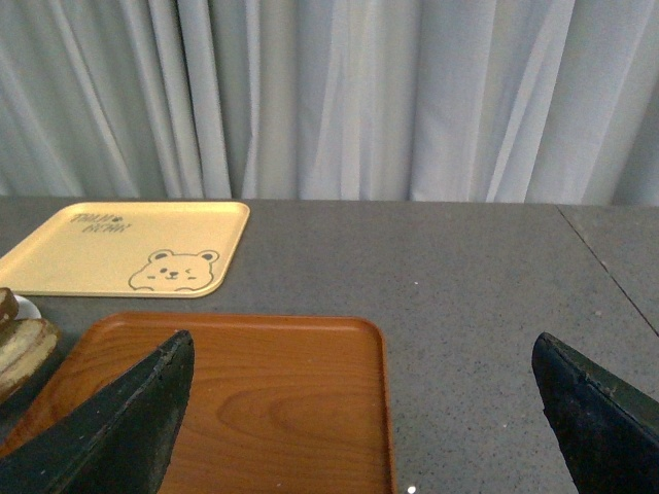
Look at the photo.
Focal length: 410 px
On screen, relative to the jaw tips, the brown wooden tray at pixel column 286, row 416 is lower.
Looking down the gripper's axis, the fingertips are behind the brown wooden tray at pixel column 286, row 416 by 0.158 m.
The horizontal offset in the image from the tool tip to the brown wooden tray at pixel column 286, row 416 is 0.045 m to the left.
